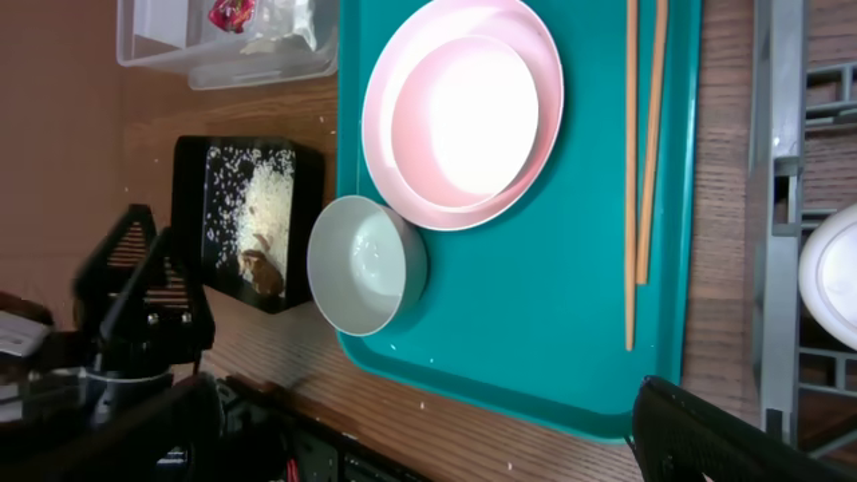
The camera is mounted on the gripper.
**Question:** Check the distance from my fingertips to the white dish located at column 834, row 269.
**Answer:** 6.1 inches

